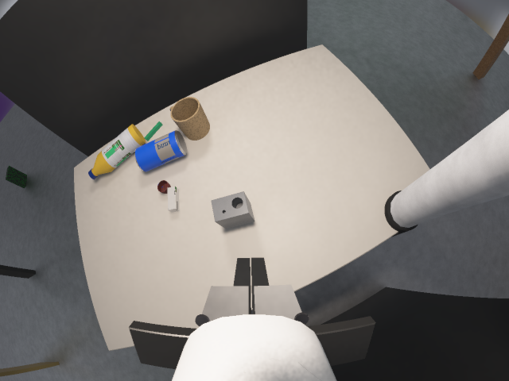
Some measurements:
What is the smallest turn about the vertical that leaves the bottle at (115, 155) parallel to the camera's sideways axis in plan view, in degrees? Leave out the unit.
37

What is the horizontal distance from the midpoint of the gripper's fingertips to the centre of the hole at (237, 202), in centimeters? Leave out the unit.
13.2

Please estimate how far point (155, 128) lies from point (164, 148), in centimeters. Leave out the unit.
13.6

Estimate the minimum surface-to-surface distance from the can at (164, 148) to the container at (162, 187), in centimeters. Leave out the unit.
4.1

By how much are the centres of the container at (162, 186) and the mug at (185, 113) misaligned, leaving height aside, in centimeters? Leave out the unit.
17.6

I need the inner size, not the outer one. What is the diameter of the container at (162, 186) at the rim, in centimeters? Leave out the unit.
2.8

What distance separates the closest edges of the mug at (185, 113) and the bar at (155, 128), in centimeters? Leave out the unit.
6.0

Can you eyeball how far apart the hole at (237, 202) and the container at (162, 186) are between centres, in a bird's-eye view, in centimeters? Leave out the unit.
20.7

